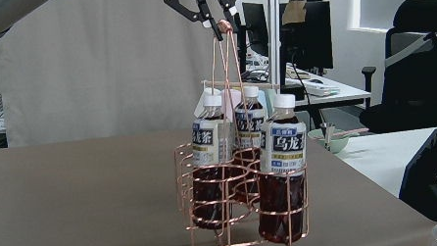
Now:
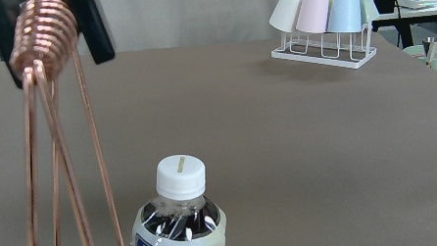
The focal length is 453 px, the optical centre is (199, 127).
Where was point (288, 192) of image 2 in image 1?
out of view
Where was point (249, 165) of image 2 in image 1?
[178, 235]
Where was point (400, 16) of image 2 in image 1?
[309, 102]
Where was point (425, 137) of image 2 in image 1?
[316, 205]
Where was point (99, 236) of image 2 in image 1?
out of view
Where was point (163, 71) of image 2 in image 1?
[103, 158]
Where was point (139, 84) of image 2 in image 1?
[82, 171]
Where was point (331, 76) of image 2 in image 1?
hidden
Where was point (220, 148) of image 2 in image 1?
[154, 223]
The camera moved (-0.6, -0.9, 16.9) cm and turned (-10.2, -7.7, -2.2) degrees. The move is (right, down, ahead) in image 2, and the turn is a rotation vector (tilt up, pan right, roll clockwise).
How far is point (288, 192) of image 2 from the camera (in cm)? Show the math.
In image 1: out of view, so can't triangulate
Depth by eye: about 62.1 cm
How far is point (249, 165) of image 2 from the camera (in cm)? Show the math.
In image 1: (178, 235)
Lens distortion: small
Corrected for the turn = (178, 235) rotated by (10.2, 7.7, 2.2) degrees = (236, 153)
Parallax in x = 236 - 249 = -13 px
Pixels from centre = 236 - 199 = 37 px
Depth = (focal length * move right - pixels from centre * move ahead) / parallax = (453 * (-0.6) - 37 * 16.9) / (-13) = (-271.8 - 625.3) / (-13) = -897.1 / (-13) = 69.0 cm
